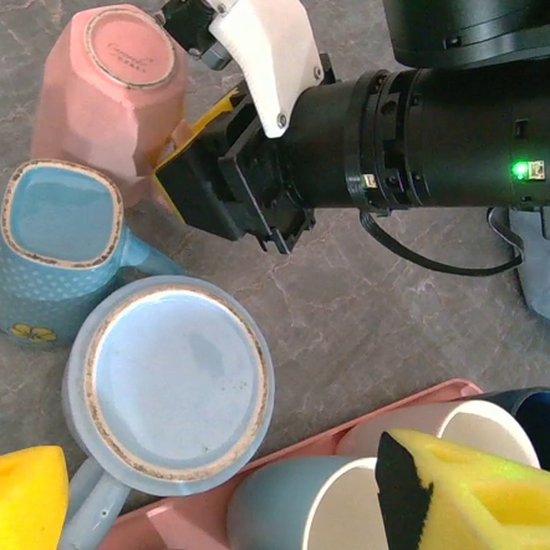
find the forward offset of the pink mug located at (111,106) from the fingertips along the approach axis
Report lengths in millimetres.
About 177 mm.

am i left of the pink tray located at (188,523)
No

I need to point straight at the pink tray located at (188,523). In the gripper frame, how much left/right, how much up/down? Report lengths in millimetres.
Move the gripper 18 mm to the left and 185 mm down.

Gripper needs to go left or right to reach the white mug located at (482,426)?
Right for the white mug located at (482,426).

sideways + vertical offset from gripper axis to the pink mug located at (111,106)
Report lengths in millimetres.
Aligning the claw with the pink mug located at (111,106) in the tool frame takes 53 mm to the left and 43 mm up.

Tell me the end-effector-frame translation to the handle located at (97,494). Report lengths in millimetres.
In the gripper's frame, the offset from the fingertips to the handle located at (97,494) is 53 mm to the left, 107 mm down and 80 mm forward.

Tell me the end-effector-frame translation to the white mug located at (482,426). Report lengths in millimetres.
In the end effector's own frame, reaching the white mug located at (482,426) takes a move of 150 mm to the right, 127 mm down and 146 mm forward.

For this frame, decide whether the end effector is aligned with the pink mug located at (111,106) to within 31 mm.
No

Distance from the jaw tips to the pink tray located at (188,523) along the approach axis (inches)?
The pink tray located at (188,523): 4.9 in.

